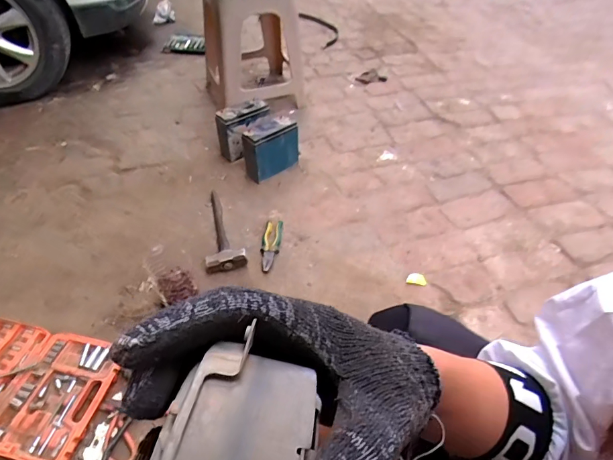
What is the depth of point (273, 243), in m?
1.100
